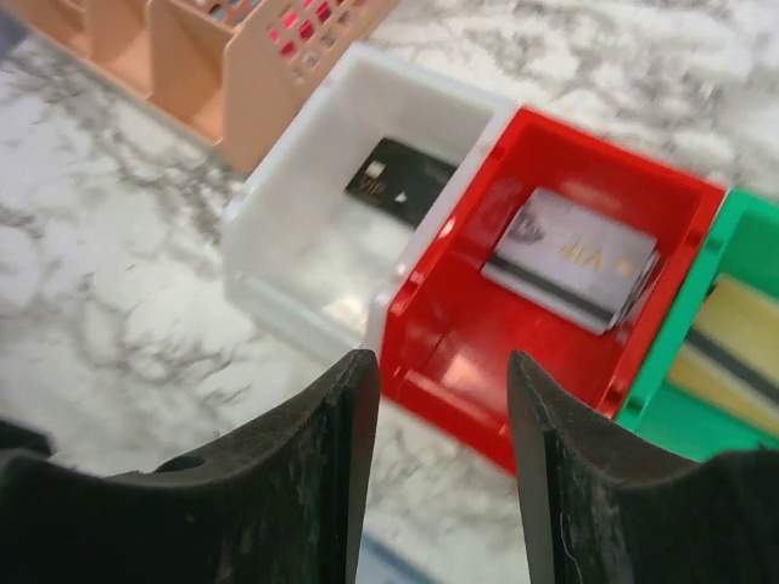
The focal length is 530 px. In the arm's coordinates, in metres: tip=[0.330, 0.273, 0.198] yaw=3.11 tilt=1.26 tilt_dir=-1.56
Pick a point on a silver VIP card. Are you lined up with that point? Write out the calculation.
Silver VIP card: at (572, 258)
Spot straight below the gripper: (487, 428)
Gap right in the image ≈ 0.054 m
Gap up in the image ≈ 0.108 m
Image right, in the arm's axes = (cos(yaw), sin(yaw)) = (cos(3.11), sin(3.11)) = (-1.000, 0.032)
Image up, in the arm's axes = (-sin(yaw), cos(yaw)) = (-0.032, -1.000)
Move = gap right × image right + gap up × image up = 0.054 × (-1.000, 0.032) + 0.108 × (-0.032, -1.000) = (-0.057, -0.106) m
Goal = tip + move = (0.330, 0.273) + (-0.057, -0.106) = (0.273, 0.167) m
Distance to move = √((-0.057)² + (-0.106)²) = 0.120 m
Lined up (within 0.02 m)? 0.120 ≥ 0.02, so no
